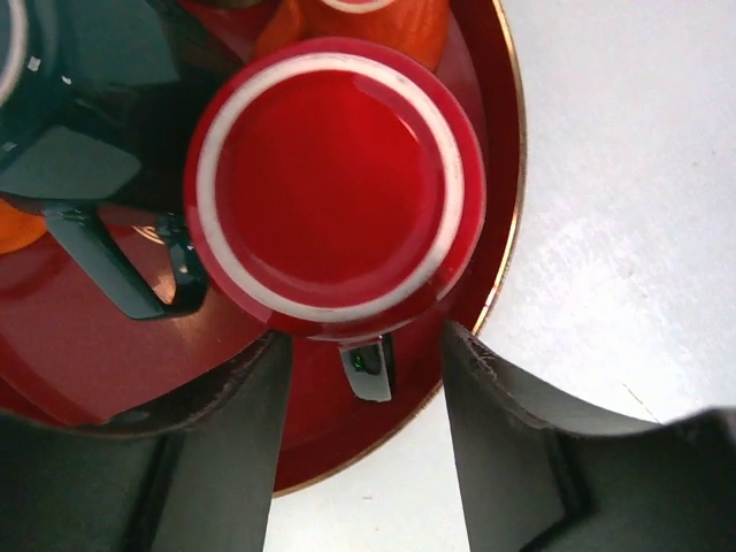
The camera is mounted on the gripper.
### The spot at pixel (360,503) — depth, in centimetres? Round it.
21cm.

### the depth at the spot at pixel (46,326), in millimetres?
218mm.

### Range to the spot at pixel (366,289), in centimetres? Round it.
11cm.

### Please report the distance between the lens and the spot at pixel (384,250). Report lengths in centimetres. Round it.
11cm.

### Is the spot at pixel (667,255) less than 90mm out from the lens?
No.

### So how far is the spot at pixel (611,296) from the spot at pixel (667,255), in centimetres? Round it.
3cm.

